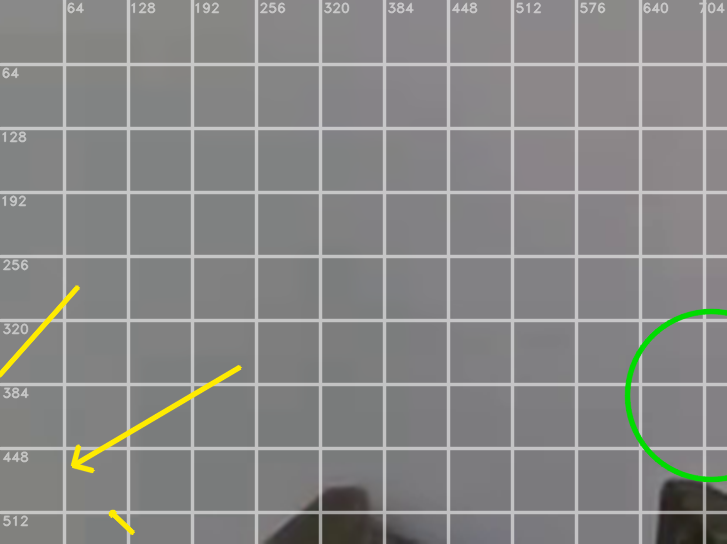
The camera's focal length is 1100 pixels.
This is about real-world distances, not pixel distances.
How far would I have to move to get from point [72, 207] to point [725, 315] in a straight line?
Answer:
9.4 cm.
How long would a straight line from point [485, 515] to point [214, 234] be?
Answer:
5.5 cm.
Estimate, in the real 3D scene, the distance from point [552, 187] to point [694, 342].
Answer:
3.0 cm.
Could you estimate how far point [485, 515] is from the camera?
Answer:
15.5 cm.
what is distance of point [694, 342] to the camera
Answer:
15.5 cm.
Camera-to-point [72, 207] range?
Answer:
15.8 cm.
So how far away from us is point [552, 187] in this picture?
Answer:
15.6 cm.
